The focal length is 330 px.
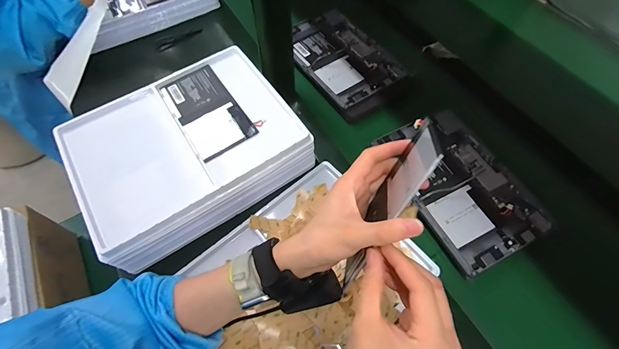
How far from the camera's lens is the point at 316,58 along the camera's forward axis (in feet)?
2.171

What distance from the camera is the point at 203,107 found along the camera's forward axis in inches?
20.86

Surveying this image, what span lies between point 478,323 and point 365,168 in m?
0.740

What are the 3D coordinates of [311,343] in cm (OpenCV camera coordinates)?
(0.3, 21.8, 42.7)

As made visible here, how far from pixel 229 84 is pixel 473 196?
1.426 feet

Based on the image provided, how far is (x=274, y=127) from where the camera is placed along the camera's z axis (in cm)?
50.4

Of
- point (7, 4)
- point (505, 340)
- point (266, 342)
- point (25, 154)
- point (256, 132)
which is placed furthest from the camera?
point (25, 154)

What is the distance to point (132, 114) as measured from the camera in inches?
21.00

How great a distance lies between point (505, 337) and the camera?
788mm

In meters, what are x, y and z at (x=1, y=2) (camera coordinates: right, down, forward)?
(-0.570, -0.317, 0.613)

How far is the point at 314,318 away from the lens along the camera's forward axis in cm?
42.9

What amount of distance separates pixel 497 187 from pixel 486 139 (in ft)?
0.523

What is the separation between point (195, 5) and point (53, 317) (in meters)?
0.689

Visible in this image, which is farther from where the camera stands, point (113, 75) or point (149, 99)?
point (113, 75)

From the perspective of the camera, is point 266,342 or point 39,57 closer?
point 266,342

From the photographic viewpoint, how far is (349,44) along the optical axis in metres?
0.686

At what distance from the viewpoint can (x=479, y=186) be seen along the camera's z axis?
0.518 meters

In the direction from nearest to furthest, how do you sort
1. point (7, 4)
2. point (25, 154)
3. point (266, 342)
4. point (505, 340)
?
point (266, 342), point (7, 4), point (505, 340), point (25, 154)

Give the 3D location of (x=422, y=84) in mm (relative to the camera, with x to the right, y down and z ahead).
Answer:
(216, -171, 631)

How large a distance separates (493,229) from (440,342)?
30.6cm

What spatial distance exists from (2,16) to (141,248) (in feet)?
1.811

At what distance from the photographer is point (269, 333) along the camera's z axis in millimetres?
431

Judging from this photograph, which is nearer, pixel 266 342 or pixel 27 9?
pixel 266 342
